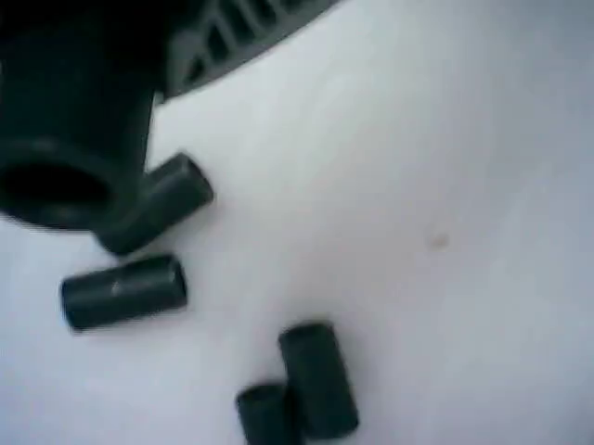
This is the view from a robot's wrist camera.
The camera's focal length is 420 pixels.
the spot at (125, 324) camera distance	11 inches
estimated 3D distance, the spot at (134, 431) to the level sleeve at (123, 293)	3 inches
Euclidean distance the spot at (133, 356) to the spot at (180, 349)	1 inch
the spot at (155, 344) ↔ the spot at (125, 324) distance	1 inch
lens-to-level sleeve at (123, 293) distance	10 inches
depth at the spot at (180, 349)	11 inches
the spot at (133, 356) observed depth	10 inches
